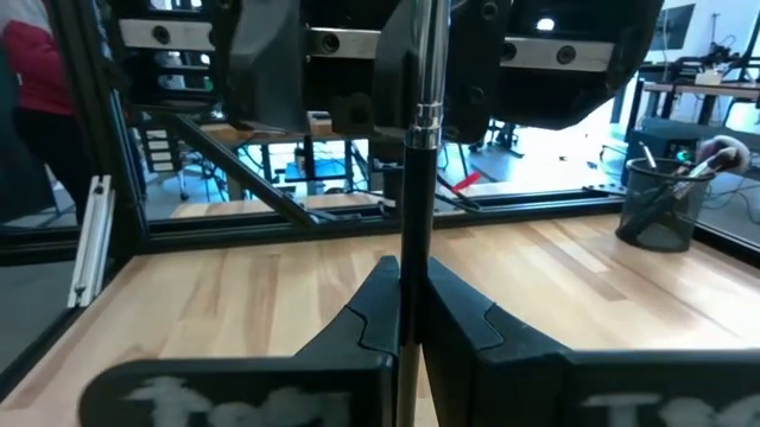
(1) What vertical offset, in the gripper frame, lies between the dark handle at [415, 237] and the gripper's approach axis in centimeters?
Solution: 1.8 centimeters up
